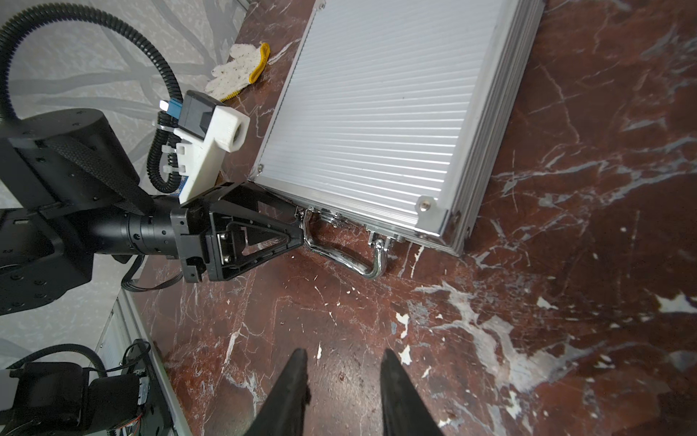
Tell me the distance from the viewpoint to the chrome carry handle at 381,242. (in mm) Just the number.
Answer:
190
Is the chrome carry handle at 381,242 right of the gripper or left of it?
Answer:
right
